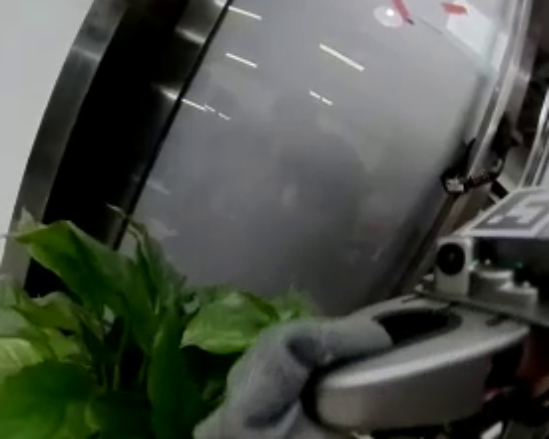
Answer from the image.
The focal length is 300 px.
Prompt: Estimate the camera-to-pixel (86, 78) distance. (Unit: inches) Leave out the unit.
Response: 15.1

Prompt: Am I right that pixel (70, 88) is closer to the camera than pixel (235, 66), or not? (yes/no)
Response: Yes

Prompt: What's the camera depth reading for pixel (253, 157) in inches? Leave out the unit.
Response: 19.7

